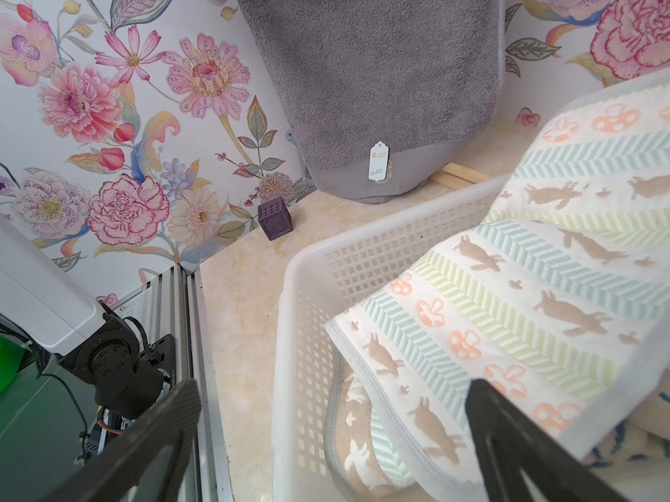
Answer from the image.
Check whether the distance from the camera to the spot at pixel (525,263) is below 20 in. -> Yes
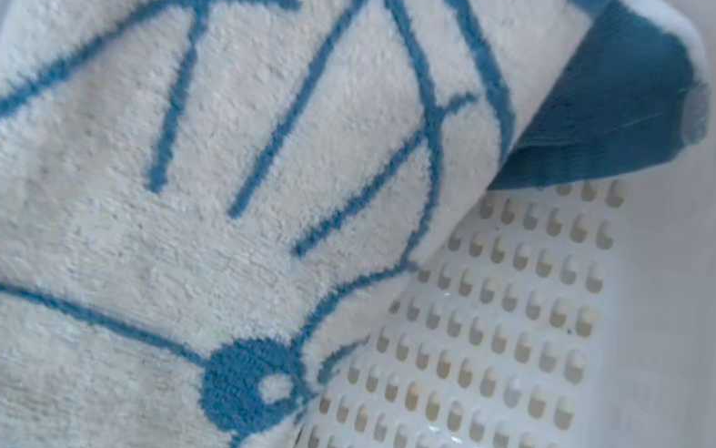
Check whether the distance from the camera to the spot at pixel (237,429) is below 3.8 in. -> No
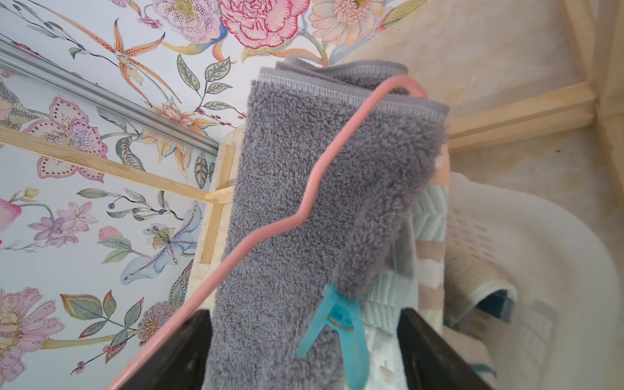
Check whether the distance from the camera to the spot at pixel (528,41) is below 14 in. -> Yes
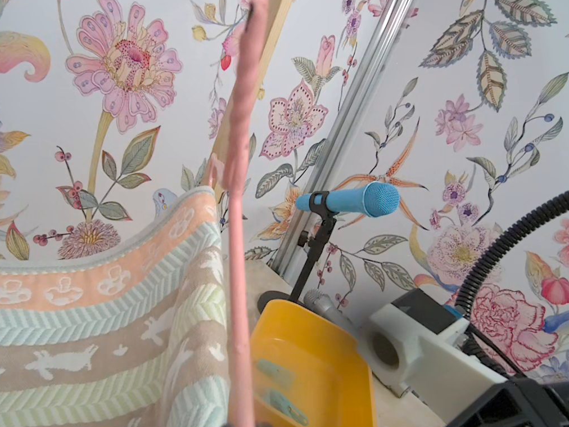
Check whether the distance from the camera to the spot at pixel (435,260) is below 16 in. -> No
